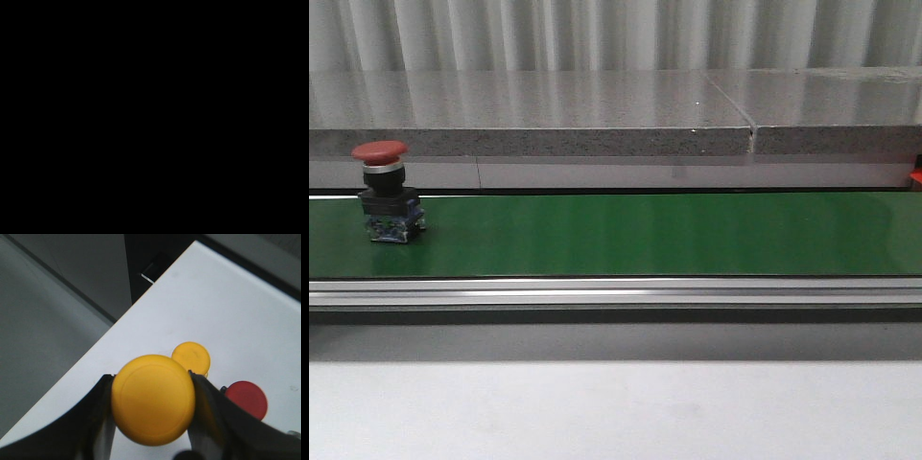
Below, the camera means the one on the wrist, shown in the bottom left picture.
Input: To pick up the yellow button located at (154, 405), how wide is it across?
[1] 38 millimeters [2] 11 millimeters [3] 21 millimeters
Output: 1
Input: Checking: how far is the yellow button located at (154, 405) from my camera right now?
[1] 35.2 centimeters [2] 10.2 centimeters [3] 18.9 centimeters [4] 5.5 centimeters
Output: 2
